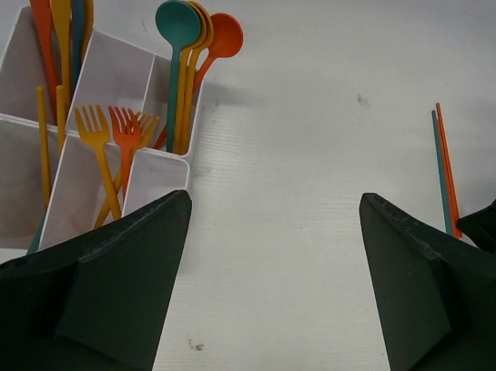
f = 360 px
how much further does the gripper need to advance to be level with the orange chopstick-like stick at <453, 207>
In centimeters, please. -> about 16.7 cm
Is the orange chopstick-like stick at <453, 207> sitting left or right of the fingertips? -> right
